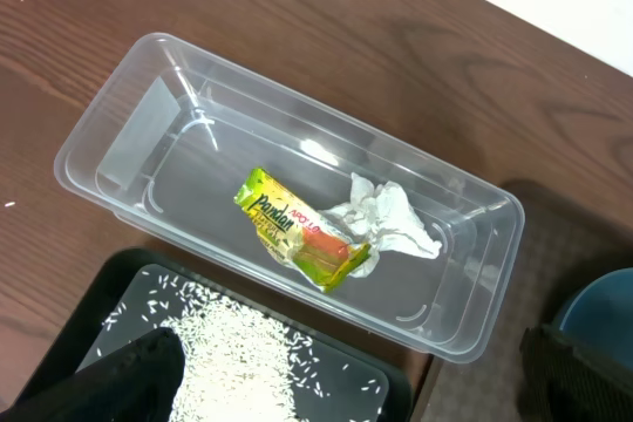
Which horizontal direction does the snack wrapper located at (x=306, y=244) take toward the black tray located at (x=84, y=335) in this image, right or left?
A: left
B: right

A

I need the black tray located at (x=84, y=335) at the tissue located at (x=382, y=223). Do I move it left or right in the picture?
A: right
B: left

A

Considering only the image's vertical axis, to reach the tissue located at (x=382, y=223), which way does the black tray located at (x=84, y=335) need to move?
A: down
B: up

B

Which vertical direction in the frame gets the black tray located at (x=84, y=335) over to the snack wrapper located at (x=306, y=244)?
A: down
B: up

B

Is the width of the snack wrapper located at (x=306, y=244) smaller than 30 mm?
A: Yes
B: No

B

